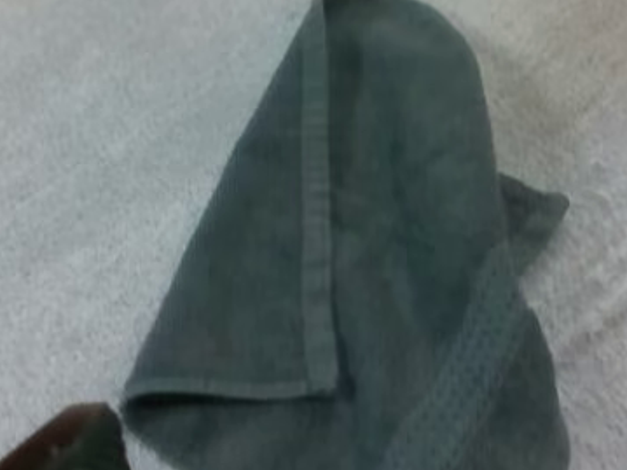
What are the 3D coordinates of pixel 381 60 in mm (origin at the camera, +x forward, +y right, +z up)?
(574, 37, 95)

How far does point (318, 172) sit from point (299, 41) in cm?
10.0

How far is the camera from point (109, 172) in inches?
21.14

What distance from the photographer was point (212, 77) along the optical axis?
0.577m

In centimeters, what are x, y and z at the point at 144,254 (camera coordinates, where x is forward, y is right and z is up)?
(50.5, -7.9, -0.9)

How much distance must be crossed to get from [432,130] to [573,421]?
16.6 cm

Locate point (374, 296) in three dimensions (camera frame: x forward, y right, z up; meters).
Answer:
(0.481, 0.028, -0.028)

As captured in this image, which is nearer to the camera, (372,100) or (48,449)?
(48,449)

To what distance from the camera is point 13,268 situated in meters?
0.503

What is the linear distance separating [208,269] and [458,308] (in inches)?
4.58

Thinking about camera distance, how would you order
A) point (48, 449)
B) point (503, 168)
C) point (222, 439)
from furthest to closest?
point (503, 168) → point (222, 439) → point (48, 449)

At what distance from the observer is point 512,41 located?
1.935ft

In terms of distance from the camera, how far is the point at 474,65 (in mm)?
556

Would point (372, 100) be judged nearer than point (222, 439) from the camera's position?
No

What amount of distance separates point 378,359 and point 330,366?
0.067 feet

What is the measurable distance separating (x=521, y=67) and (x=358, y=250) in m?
0.158

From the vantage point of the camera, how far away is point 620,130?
54.5cm

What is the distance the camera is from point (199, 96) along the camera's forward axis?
56.8 cm

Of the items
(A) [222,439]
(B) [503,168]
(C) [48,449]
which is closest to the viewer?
(C) [48,449]

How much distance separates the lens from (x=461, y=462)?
41.1cm

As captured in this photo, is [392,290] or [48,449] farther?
[392,290]

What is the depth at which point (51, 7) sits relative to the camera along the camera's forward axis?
615mm

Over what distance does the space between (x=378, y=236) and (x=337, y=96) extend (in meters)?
0.100
